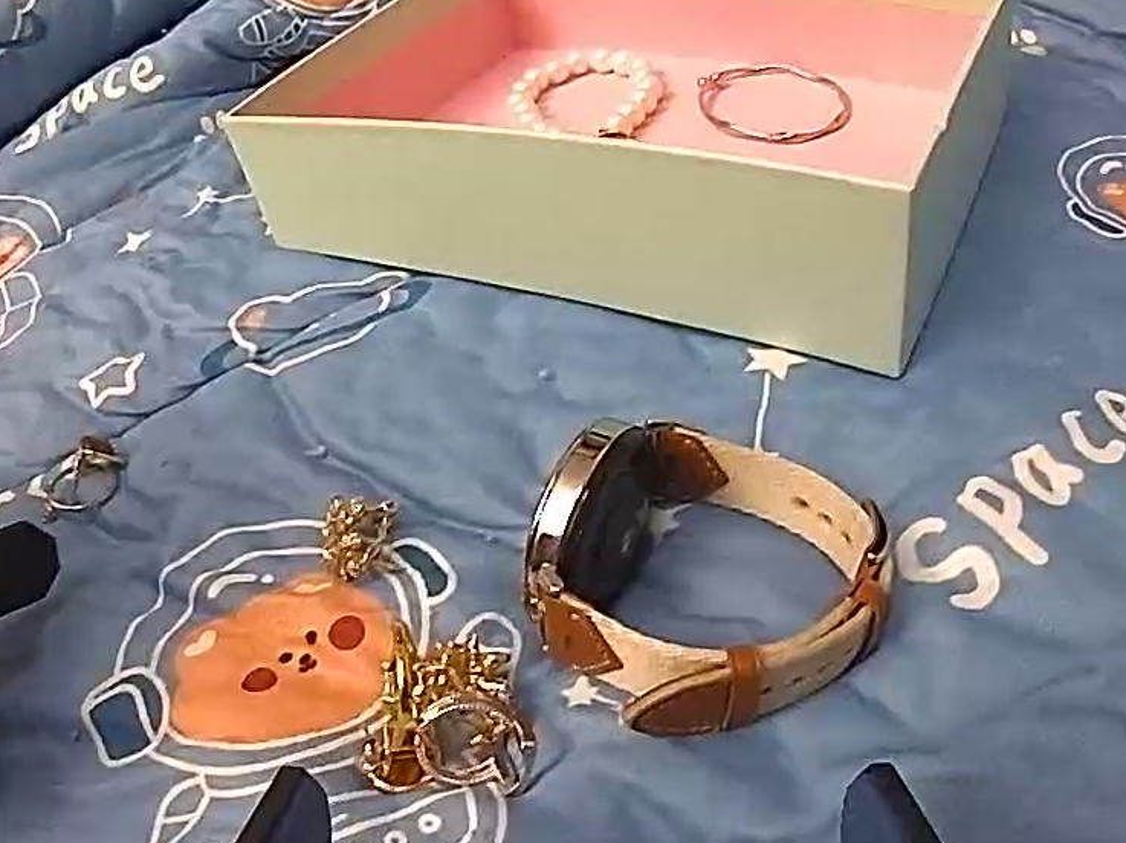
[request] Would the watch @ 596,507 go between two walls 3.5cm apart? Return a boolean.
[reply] False
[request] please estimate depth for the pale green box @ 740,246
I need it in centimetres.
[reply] 19.2cm or so.
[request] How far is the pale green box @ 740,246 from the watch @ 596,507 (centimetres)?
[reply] 7.1cm or so.
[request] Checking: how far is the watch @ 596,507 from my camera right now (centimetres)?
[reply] It's 16.2cm away.
